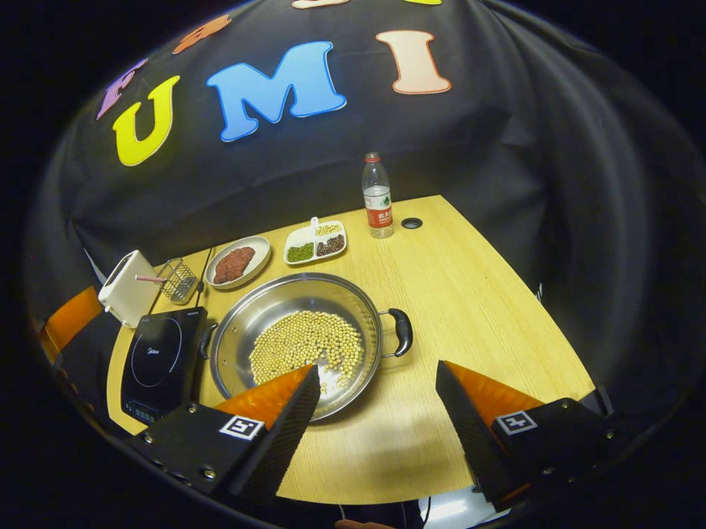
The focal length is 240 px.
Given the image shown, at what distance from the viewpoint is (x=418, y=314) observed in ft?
1.199

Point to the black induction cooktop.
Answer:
[158, 360]

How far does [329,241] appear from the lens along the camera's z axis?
576mm

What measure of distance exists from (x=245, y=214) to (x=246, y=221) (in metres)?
0.026

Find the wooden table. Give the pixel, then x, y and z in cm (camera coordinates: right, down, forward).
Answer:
[475, 294], at (21.3, 5.9, 36.9)

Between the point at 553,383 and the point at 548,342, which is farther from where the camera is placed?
the point at 548,342

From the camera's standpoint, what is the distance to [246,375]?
312mm

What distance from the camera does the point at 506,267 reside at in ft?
1.309

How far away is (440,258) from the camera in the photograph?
1.510 feet

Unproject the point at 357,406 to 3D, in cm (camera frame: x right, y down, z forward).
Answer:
(0.2, 21.3, 25.9)

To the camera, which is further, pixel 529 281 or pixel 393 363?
pixel 529 281

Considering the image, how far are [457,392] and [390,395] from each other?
20.6 centimetres

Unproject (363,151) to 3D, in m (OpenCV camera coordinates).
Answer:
(0.023, -0.345, 0.569)

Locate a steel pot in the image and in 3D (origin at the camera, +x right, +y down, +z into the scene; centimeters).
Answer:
[284,301], at (-12.4, 7.4, 40.5)

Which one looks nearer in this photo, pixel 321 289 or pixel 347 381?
pixel 347 381

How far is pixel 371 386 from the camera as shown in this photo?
0.281 meters

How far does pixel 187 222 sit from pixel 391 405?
2.633 feet

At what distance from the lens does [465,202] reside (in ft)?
2.203

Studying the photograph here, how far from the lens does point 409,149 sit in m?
0.568

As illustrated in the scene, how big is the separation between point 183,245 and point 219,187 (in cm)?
30.3
